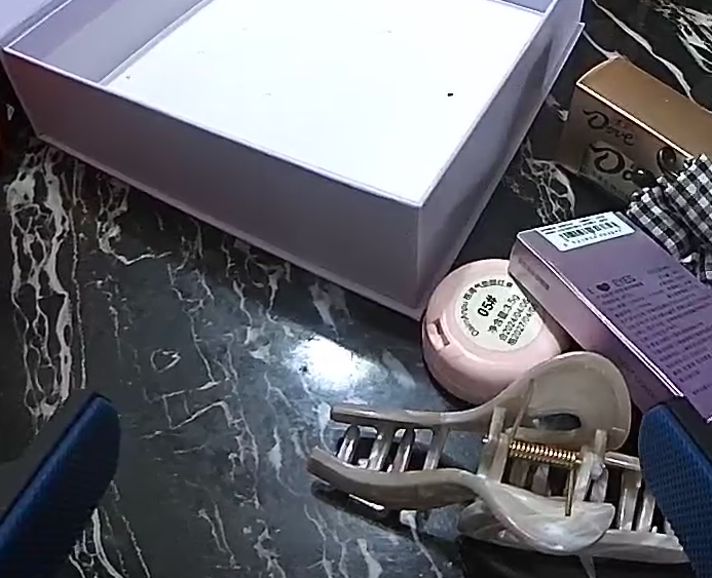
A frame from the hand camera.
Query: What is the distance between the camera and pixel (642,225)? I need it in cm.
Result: roughly 21.5 centimeters
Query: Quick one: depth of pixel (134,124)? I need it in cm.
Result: roughly 23.5 centimeters
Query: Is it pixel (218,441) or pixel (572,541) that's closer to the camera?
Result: pixel (572,541)
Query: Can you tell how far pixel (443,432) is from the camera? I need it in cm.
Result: roughly 18.7 centimeters
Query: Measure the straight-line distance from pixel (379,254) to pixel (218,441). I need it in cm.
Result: roughly 8.5 centimeters
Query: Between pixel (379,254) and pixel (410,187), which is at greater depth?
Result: pixel (410,187)
